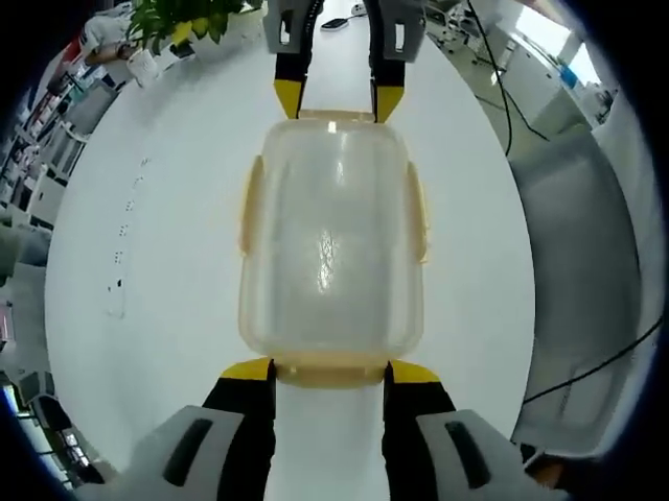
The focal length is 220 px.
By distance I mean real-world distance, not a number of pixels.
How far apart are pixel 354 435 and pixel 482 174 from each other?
1.163ft

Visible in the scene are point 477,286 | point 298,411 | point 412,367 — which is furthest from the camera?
point 477,286

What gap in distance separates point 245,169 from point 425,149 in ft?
0.748

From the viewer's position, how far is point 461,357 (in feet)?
0.618

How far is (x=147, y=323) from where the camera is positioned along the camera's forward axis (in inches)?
7.91

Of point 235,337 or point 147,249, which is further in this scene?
point 147,249

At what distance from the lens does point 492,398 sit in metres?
0.173

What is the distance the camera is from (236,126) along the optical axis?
0.838 ft

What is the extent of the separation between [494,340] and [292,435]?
248 mm

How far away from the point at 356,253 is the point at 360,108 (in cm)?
22.2

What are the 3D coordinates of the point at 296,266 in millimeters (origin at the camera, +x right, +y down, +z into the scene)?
(-28, 7, 180)

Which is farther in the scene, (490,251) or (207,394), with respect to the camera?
(490,251)

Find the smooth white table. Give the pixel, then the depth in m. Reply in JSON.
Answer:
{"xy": [157, 240], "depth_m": 0.223}

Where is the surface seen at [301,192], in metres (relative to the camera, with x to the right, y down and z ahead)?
(-0.026, -0.060, 0.192)

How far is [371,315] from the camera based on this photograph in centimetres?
17.4

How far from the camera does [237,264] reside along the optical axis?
21.4 cm

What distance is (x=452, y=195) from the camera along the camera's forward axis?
0.226 m

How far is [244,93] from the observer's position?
0.901ft
